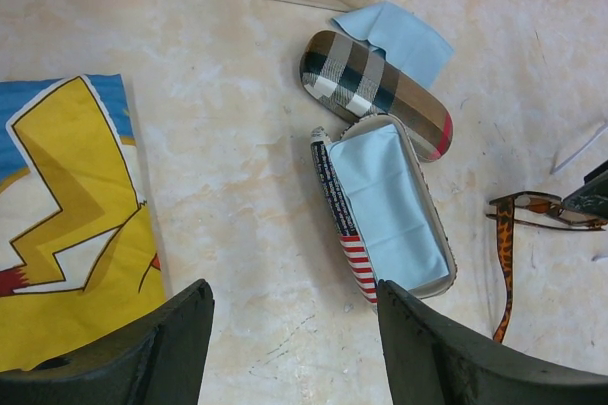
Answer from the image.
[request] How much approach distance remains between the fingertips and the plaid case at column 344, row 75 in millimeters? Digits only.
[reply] 227
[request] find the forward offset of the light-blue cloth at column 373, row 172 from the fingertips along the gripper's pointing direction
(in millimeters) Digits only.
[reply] 178
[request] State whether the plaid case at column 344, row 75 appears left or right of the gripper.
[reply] right
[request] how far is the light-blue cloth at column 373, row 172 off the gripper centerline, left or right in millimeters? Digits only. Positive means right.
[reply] 66
